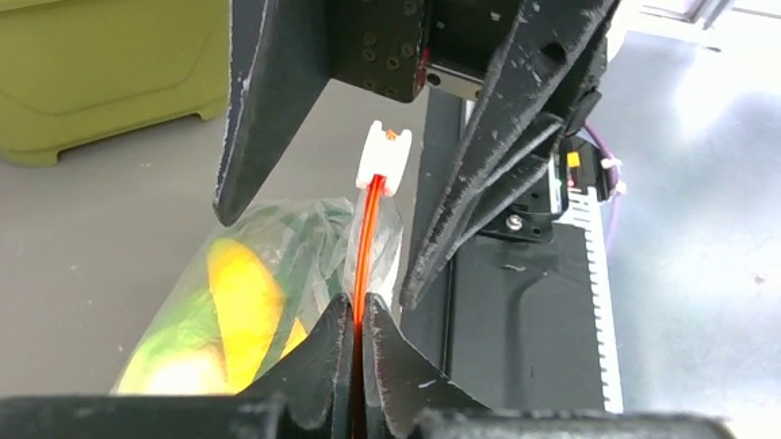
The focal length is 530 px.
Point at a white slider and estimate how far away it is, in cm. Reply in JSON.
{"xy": [385, 151], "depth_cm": 13.6}
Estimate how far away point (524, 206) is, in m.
0.46
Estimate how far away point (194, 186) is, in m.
0.45
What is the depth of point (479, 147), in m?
0.14
